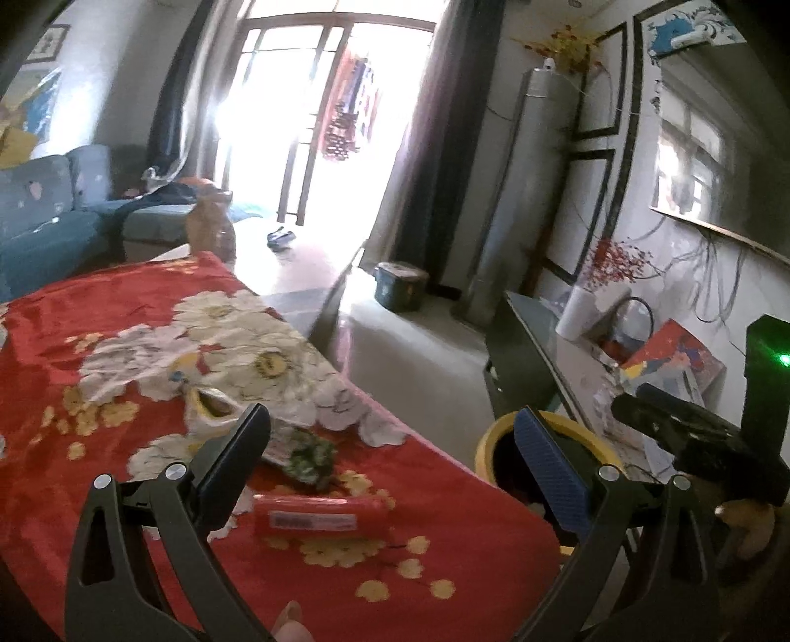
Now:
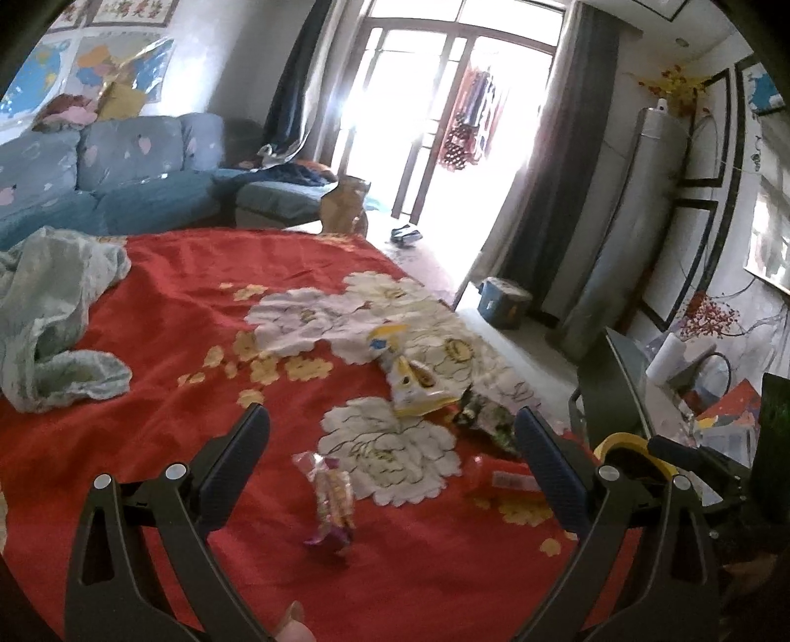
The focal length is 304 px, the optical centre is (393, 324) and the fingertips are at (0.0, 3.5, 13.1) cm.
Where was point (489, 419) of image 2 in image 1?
[283, 445]
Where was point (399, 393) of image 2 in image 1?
[190, 427]
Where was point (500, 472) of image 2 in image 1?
[278, 512]
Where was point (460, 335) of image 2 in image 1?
[278, 346]
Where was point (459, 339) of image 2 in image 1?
[276, 350]
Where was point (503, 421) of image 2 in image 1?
[303, 445]
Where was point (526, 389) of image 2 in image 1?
[351, 396]
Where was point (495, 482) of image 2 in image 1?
[274, 523]
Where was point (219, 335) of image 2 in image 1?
[52, 394]
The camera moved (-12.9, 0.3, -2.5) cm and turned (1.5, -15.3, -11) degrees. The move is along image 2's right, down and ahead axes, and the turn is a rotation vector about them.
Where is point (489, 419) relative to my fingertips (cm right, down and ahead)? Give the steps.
Match in image 1: (283, 445)
Lens distortion: too large to triangulate
Depth by eye: about 24.9 cm
Right of the camera: about 8.5 cm
Down from the camera: about 8.4 cm
Offset = (right, down, depth) - fingertips = (8.5, 8.4, 24.9) - (0.0, 3.5, 13.1) = (8.5, 4.9, 11.8) cm
Between the fingers? no
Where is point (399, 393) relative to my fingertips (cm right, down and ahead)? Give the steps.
Match in image 1: (190, 427)
Lens distortion: too large to triangulate
Depth by eye: about 26.0 cm
Right of the camera: about 0.6 cm
Down from the camera: about 6.1 cm
Offset = (right, down, depth) - fingertips = (0.6, 6.1, 26.0) - (0.0, 3.5, 13.1) = (0.6, 2.6, 12.9) cm
Between the fingers? no
